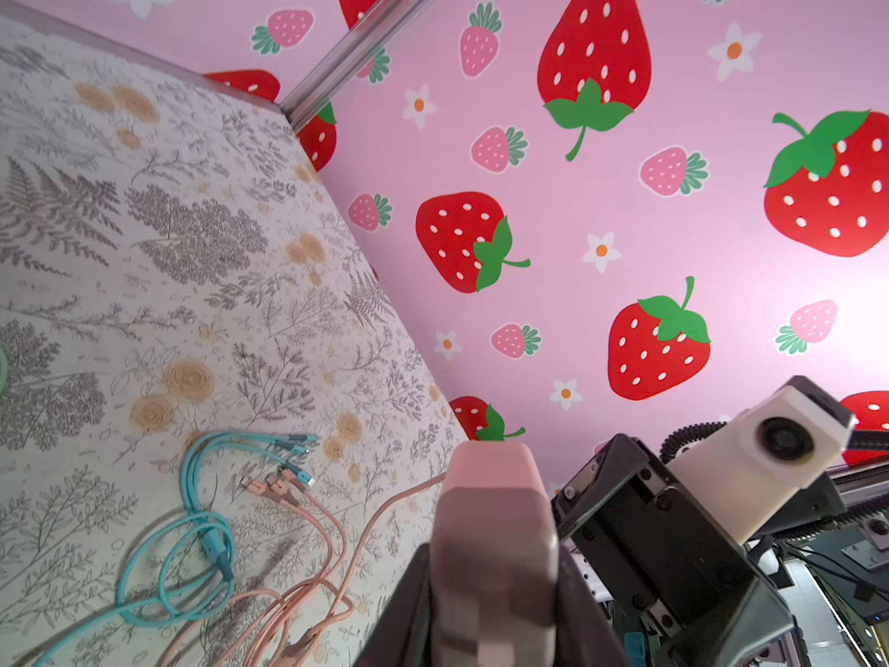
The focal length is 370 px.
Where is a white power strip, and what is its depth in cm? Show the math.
Pixel: (596, 587)
Opposite edges: (576, 553), (605, 601)
Span in pixels = √((605 − 576)² + (601 − 553)²) = 56 px
Physical span ≈ 1.2 cm
Distance = focal length × physical span / span in pixels = 370 × 1.2 / 56 = 7.9 cm
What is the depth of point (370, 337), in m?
0.578
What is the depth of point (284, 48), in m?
0.541
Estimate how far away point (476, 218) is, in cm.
65.2
